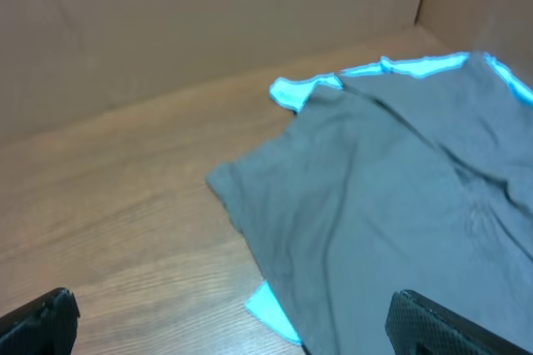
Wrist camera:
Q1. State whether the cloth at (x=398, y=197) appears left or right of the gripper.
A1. right

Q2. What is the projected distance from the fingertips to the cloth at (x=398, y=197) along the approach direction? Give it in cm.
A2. 29.5cm

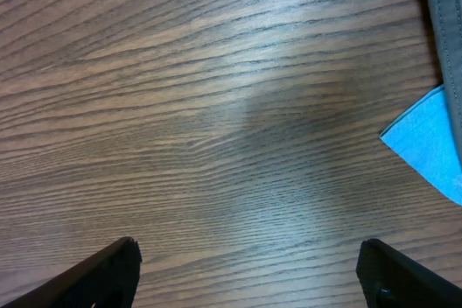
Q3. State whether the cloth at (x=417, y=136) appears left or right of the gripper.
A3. right

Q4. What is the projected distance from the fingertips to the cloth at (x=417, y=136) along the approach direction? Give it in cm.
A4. 8.6cm

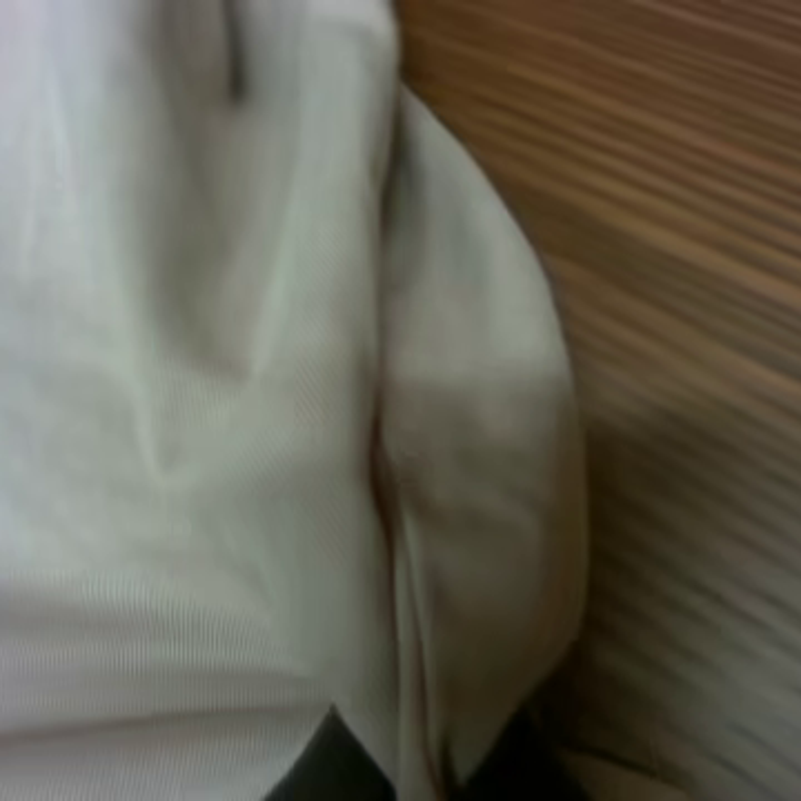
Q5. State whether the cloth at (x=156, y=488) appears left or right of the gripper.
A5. left

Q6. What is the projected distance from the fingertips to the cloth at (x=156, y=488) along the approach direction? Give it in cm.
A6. 2.4cm

